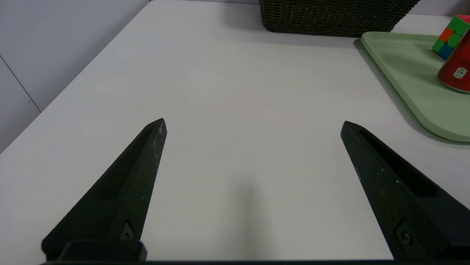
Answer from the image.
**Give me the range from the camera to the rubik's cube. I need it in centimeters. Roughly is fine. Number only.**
37

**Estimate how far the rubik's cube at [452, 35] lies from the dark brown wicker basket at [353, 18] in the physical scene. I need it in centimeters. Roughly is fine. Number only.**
15

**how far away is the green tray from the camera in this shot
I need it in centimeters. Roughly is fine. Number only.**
37

